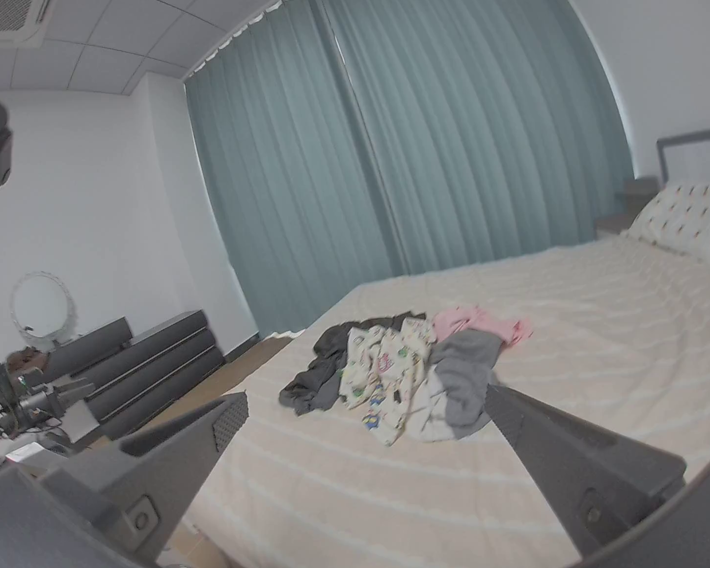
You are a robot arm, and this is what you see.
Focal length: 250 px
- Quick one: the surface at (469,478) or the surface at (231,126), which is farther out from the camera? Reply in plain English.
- Between the surface at (469,478) and the surface at (231,126), the one that lies farther from the camera is the surface at (231,126).
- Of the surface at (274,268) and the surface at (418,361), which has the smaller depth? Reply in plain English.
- Looking at the surface at (274,268) and the surface at (418,361), the camera sits closer to the surface at (418,361).
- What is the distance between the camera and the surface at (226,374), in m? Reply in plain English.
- The estimated depth of the surface at (226,374) from the camera is 2.02 m.
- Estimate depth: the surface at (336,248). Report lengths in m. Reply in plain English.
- The depth of the surface at (336,248) is 1.87 m.
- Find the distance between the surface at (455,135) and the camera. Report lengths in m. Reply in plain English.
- The surface at (455,135) appears at a camera distance of 1.33 m.
